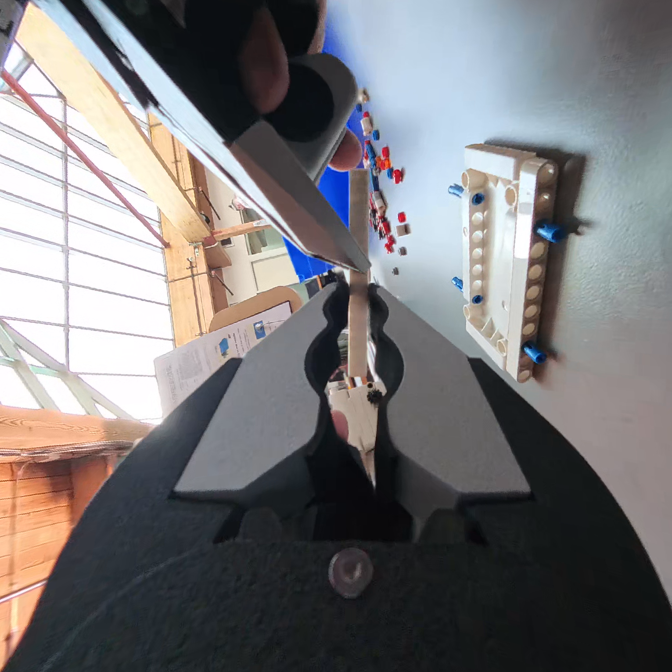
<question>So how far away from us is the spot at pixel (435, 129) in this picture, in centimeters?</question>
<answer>Somewhere near 16.9 centimeters.</answer>
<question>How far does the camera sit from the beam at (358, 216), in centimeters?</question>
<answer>About 13.8 centimeters.</answer>
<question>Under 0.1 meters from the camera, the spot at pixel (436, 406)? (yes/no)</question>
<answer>yes</answer>
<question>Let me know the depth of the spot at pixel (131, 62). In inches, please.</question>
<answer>It's roughly 4.5 inches from the lens.</answer>
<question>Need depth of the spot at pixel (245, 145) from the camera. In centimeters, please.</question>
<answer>11.1 centimeters.</answer>
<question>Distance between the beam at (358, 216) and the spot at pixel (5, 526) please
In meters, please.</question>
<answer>Around 3.847 meters.</answer>
